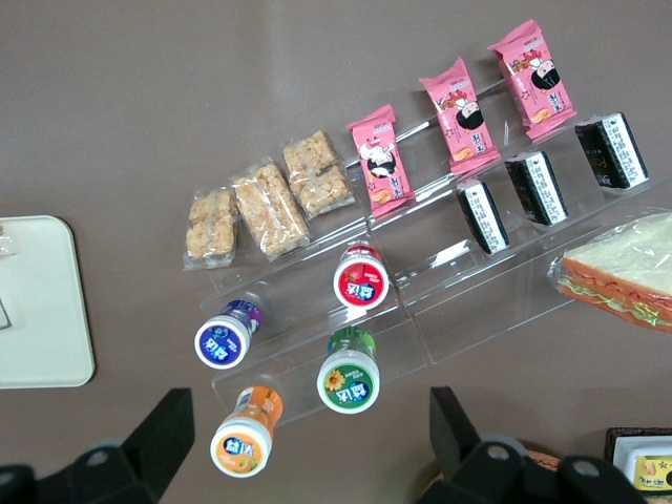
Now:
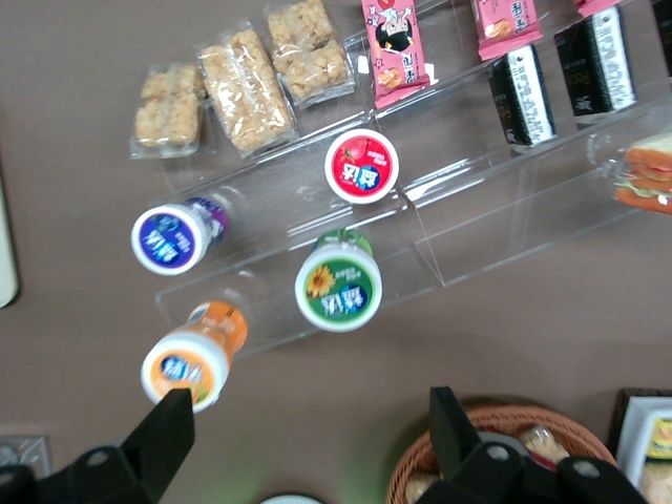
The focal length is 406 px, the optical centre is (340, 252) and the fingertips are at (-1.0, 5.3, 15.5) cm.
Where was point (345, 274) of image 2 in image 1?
[352, 375]
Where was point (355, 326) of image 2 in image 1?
[362, 409]
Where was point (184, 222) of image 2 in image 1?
[232, 330]
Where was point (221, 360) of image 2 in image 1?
[266, 437]
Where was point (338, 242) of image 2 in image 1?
[346, 348]
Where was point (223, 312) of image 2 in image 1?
[263, 395]
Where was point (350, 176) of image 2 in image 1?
[352, 292]
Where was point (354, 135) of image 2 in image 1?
[353, 262]
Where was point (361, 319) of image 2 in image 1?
[367, 404]
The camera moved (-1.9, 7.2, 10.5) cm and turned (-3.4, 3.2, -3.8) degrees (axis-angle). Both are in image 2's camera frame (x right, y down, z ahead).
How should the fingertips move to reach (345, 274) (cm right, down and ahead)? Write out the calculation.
In image 1: (352, 375)
Lens distortion: small
Without the rotation = (352, 375) rotated by (3.4, -3.2, 3.8) degrees = (322, 349)
Parallax in y = 349 − 274 = 75 px
Pixels from centre = 349 − 252 = 97 px
Depth = (focal length × move down − pixels from centre × move ahead) ÷ parallax = (406 × 7.2 − 97 × 10.5) ÷ 75 = (2923.2 − 1018.5) ÷ 75 = 1904.7 ÷ 75 = 25.4 cm
Right of the camera = (x − centre x) × depth ÷ focal length = (345 − 340) × 25.4 ÷ 406 = 0.3 cm
Down from the camera = (y − centre y) × depth ÷ focal length = (274 − 252) × 25.4 ÷ 406 = 1.4 cm
Offset = (right, down, depth) − fingertips = (0.3, 1.4, 25.4) − (-1.0, 5.3, 15.5) = (1.3, -3.9, 9.9) cm
Between the fingers? no
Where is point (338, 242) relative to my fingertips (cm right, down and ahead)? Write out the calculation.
In image 1: (346, 348)
Lens distortion: small
Without the rotation = (346, 348) rotated by (3.4, -3.2, 3.8) degrees = (318, 322)
Parallax in y = 322 − 242 = 80 px
Pixels from centre = 322 − 252 = 70 px
Depth = (focal length × move down − pixels from centre × move ahead) ÷ parallax = (406 × 7.2 − 70 × 10.5) ÷ 80 = (2923.2 − 735) ÷ 80 = 2188.2 ÷ 80 = 27.4 cm
Right of the camera = (x − centre x) × depth ÷ focal length = (338 − 340) × 27.4 ÷ 406 = -0.1 cm
Down from the camera = (y − centre y) × depth ÷ focal length = (242 − 252) × 27.4 ÷ 406 = -0.7 cm
Offset = (right, down, depth) − fingertips = (-0.1, -0.7, 27.4) − (-1.0, 5.3, 15.5) = (0.9, -6.0, 11.9) cm
Between the fingers? no
